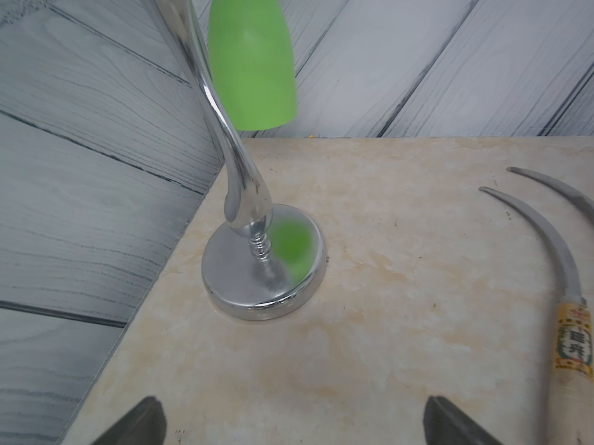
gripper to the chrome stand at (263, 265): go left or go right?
left
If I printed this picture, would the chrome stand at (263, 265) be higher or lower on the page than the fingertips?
higher
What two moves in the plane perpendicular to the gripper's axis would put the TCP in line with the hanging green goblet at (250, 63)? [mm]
left: 29, up: 119
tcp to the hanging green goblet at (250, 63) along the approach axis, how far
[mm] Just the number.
193
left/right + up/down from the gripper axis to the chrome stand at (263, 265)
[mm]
left: 24, down: 52
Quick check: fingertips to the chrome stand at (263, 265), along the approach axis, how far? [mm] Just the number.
188
